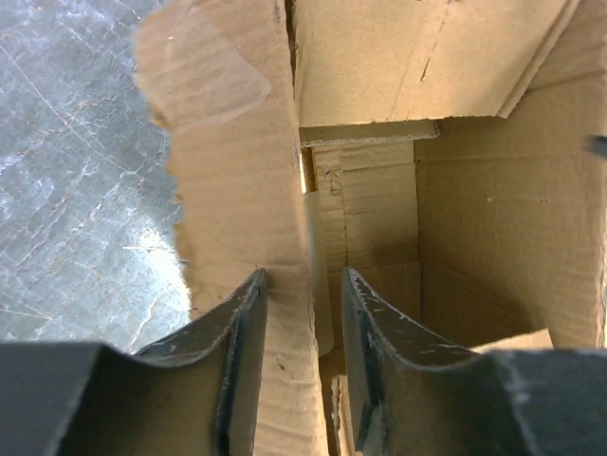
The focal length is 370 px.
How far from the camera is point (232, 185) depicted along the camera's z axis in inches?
5.82

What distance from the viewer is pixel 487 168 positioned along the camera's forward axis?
24.2cm

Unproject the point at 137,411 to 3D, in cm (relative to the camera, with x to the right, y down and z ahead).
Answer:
(-2.1, 2.2, 4.4)

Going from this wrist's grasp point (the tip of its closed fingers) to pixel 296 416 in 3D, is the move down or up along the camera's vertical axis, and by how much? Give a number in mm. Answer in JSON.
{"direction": "down", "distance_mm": 56}

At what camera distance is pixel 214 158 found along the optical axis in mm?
151

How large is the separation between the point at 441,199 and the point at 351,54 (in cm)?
17.1

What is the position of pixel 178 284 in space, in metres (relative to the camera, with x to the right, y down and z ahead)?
(-0.106, 0.045, 0.300)

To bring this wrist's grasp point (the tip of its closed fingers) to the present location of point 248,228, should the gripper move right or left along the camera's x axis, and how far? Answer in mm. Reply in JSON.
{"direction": "left", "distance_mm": 22}

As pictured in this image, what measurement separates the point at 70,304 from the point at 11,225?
0.069 meters

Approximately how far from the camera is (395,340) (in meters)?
0.078

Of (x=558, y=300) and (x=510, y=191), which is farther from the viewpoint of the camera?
(x=510, y=191)

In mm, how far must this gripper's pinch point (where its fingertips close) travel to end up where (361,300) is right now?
46

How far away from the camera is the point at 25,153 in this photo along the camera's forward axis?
0.257 m

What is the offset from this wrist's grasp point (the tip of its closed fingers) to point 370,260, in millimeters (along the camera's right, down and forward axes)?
(58, 9, 189)

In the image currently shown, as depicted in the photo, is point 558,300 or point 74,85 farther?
point 74,85

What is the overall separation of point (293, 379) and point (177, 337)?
7.8cm

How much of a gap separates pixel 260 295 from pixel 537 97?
18.2cm

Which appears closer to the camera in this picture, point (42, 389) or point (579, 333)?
point (42, 389)

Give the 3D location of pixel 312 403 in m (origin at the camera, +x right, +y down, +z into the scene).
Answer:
(0.001, 0.068, 0.144)

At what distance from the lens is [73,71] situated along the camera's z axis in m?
0.258

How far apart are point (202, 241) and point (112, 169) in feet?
0.504

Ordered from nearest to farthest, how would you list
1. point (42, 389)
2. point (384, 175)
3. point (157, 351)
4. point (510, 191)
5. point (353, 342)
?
point (42, 389)
point (157, 351)
point (353, 342)
point (510, 191)
point (384, 175)

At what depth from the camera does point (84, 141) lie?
0.266 meters

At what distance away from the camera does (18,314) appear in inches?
10.68

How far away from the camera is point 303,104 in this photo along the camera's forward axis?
0.169 m

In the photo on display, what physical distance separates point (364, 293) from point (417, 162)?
0.769 feet

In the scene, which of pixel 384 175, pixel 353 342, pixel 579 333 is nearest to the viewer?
pixel 353 342
